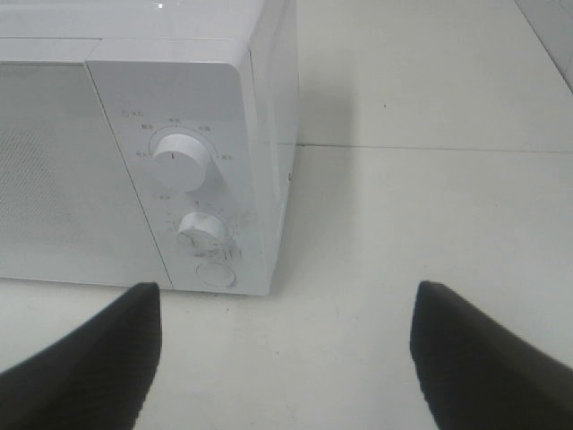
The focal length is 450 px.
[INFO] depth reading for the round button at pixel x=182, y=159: 11 in
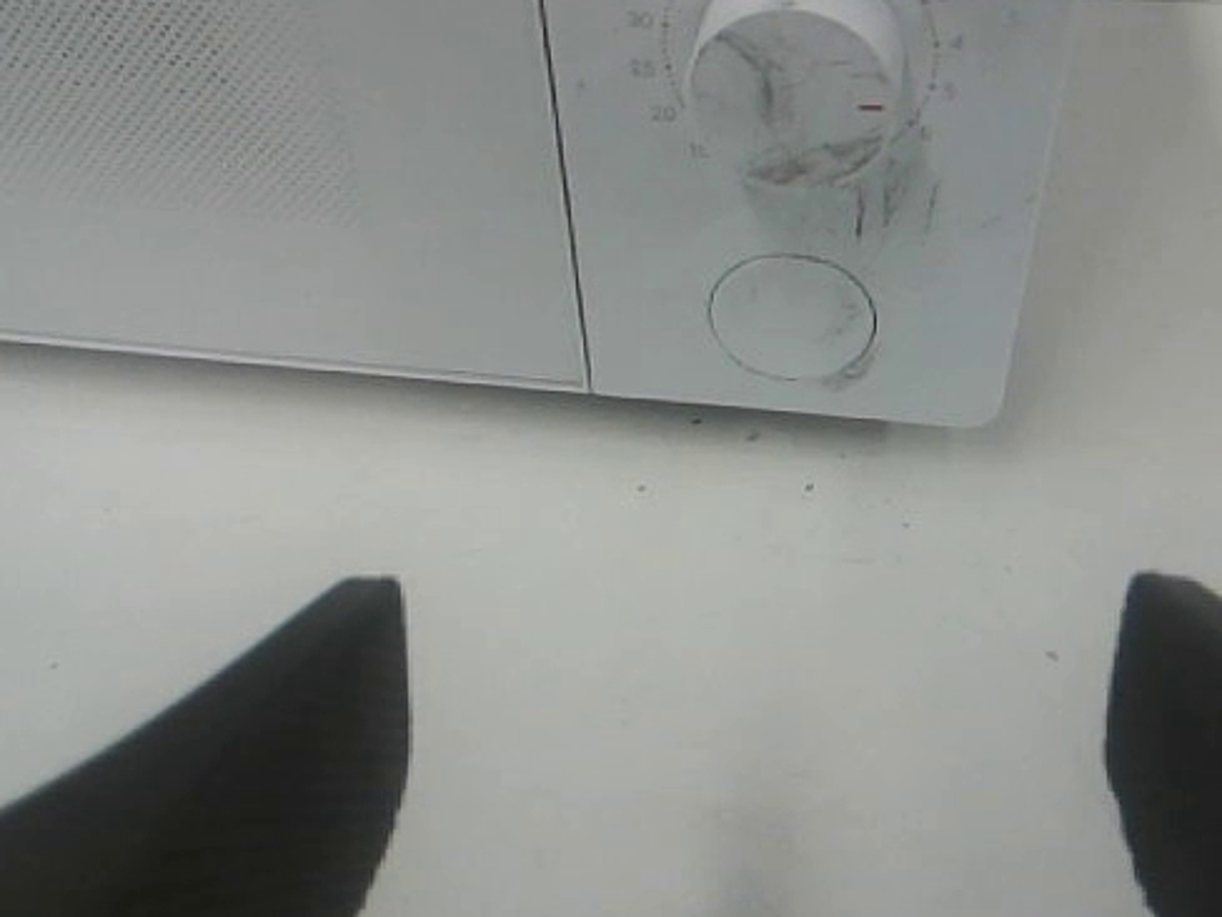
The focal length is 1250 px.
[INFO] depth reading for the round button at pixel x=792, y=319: 10 in
